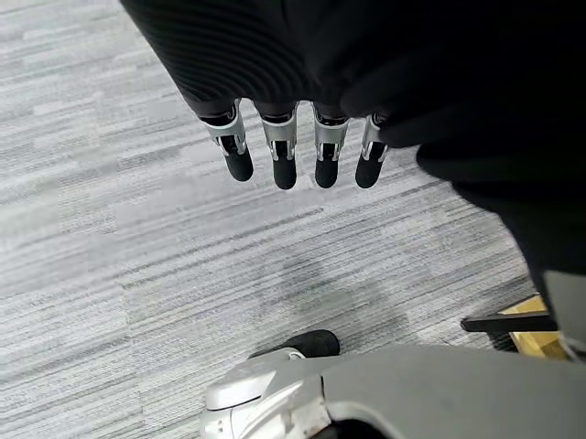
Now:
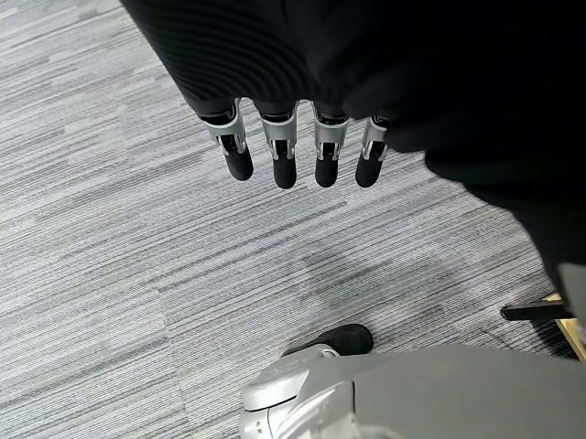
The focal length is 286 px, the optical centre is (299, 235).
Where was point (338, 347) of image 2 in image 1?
[305, 350]
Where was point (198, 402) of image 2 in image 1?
[157, 405]
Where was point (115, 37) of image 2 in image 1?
[98, 20]
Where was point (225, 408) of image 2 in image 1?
[186, 412]
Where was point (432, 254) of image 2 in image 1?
[401, 265]
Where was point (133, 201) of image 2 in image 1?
[102, 192]
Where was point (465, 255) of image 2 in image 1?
[431, 267]
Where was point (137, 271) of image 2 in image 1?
[101, 265]
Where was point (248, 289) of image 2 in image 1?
[218, 290]
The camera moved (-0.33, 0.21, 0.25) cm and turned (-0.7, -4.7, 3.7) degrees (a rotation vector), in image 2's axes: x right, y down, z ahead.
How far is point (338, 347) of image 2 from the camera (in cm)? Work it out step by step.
Match in image 1: (305, 350)
Lens distortion: small
Without the rotation = (305, 350) rotated by (0.7, 4.7, -3.7) degrees = (336, 345)
Shift in x = 336 - 338 = -2 px, too small to triangulate
Estimated depth: about 50.5 cm
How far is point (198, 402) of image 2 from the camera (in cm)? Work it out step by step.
Match in image 1: (157, 405)
Lens distortion: small
Without the rotation = (157, 405) rotated by (0.7, 4.7, -3.7) degrees = (197, 402)
Shift in x = 197 - 198 = -1 px, too small to triangulate
Estimated depth: about 51.8 cm
